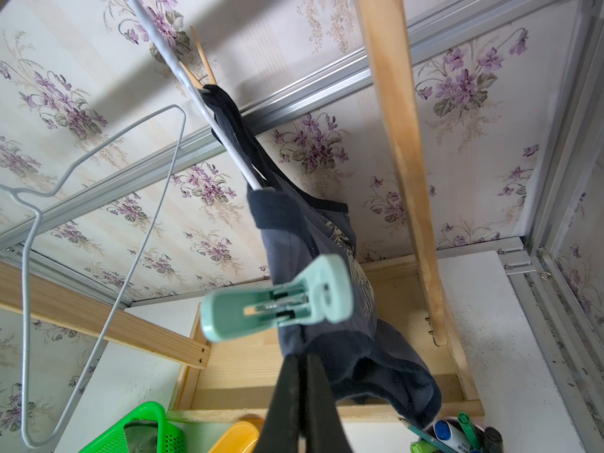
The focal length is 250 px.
For this image, determine the depth of point [162, 120]. I need it in cm.
39.9 cm.
closest to cam between point [598, 180] and point [110, 402]?
Point [598, 180].
Find the distance between point [557, 431] and the camera. I need it in cm.
32.0 cm.
how far away is point [584, 358] from the camera in this shot
I need it in cm.
36.2 cm.
please estimate depth for point [494, 206]
I need it in cm.
44.8 cm.
What distance is point [152, 83] from the camera at (cm)?
36.0 cm.
